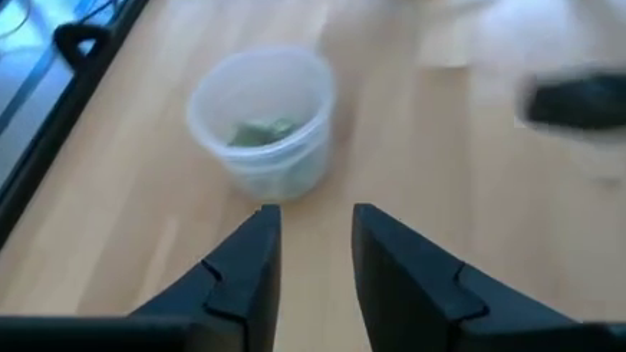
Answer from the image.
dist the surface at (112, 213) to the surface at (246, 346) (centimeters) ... 36.1
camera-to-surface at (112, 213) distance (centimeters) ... 38.4
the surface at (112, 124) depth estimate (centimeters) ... 44.8
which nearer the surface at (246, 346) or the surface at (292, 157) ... surface at (246, 346)
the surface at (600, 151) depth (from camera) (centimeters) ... 35.9
